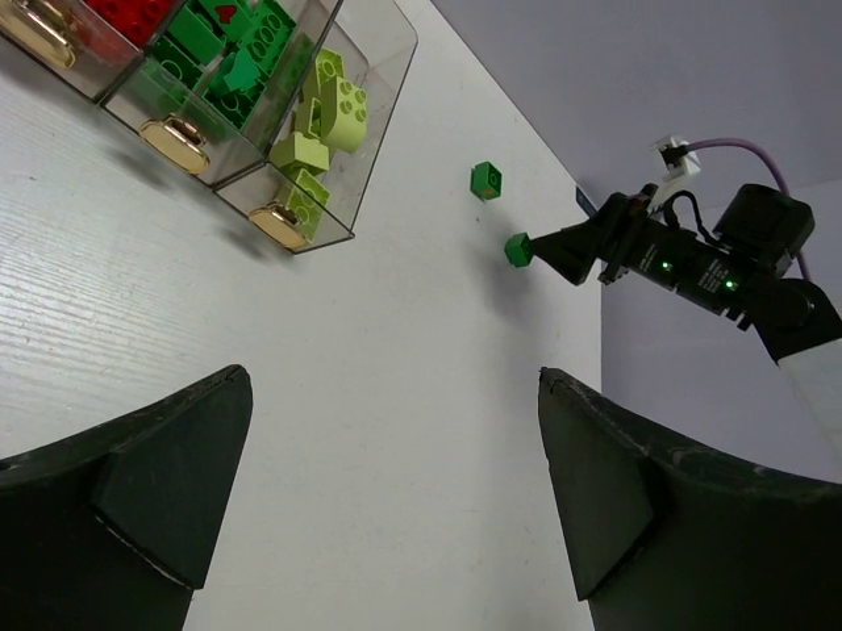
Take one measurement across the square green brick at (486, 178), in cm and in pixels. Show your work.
Real span ≈ 4.4 cm
Opposite edges: (486, 162), (486, 200)
Apparent span = 200 - 162 = 38 px
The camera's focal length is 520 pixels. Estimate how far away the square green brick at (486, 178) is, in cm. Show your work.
Distance = focal length * real span / apparent span = 520 * 4.4 / 38 = 60.2 cm
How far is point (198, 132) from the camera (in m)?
0.297
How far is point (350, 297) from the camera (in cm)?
43.9
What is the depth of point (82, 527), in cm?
7.5
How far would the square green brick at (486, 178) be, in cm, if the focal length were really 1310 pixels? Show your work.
Distance = focal length * real span / apparent span = 1310 * 4.4 / 38 = 151.7 cm
